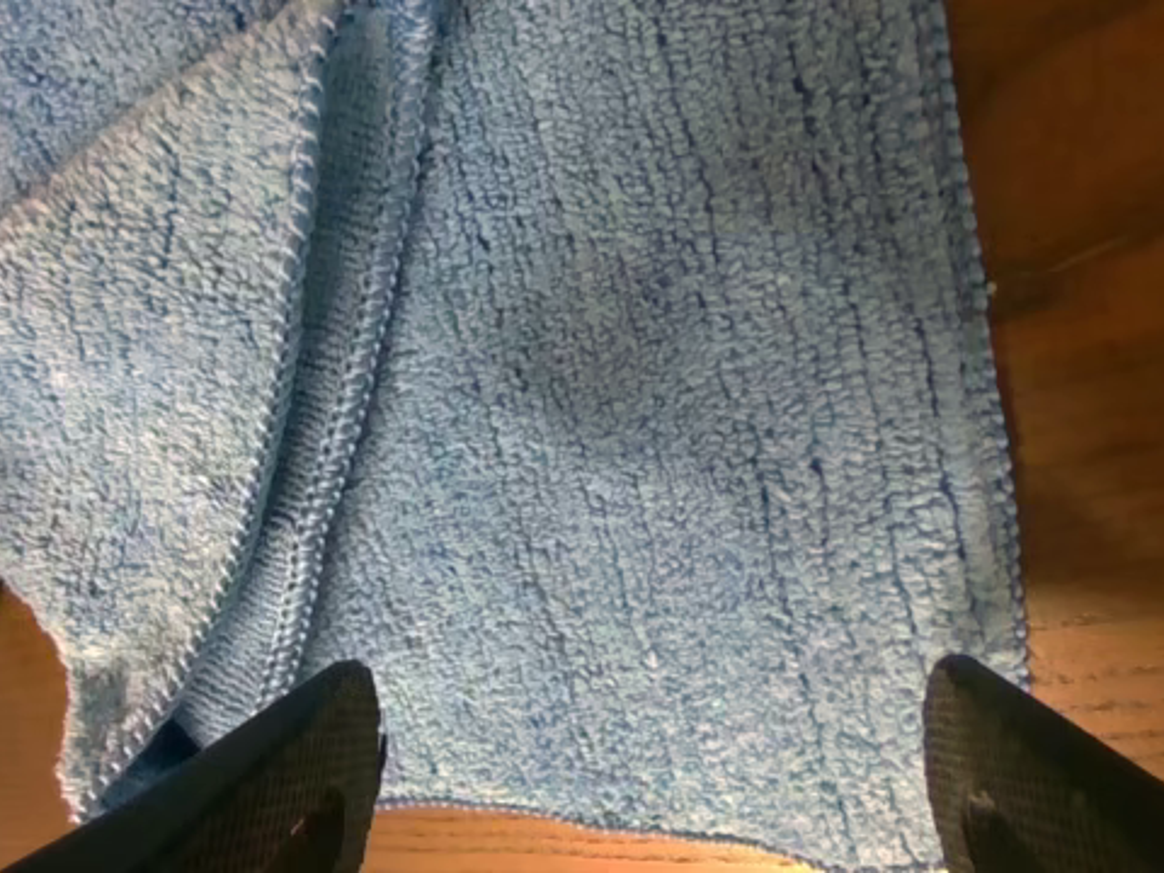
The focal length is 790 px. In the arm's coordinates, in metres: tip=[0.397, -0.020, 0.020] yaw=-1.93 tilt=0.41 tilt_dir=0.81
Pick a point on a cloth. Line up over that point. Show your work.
Cloth: at (435, 362)
Going straight down, the gripper lands at: (712, 611)
Offset right in the picture ~ -0.047 m
Offset up in the picture ~ 0.036 m
Picture right, in the arm's axes = (cos(yaw), sin(yaw)) = (cos(-1.93), sin(-1.93)) = (-0.352, -0.936)
Picture up, in the arm's axes = (-sin(yaw), cos(yaw)) = (0.936, -0.352)
Move = offset right * picture right + offset up * picture up = -0.047 * (-0.352, -0.936) + 0.036 * (0.936, -0.352) = (0.050, 0.031) m
New position = tip + move = (0.397, -0.020) + (0.050, 0.031) = (0.447, 0.011) m
Length of the move = sqrt(0.050**2 + 0.031**2) = 0.059 m
Lined up already (within 0.02 m)? 0.059 >= 0.02, so no
